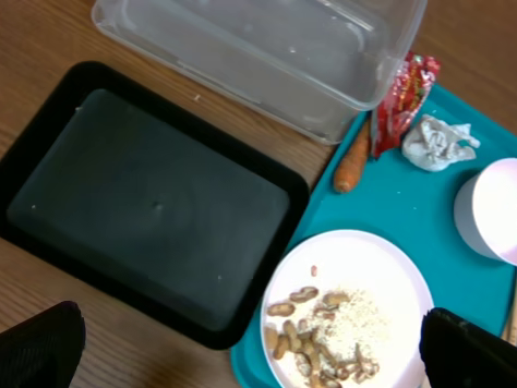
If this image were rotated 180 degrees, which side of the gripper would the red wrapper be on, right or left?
Left.

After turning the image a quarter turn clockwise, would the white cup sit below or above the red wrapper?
Below.

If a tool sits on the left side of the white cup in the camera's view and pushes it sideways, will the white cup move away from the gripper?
Yes.

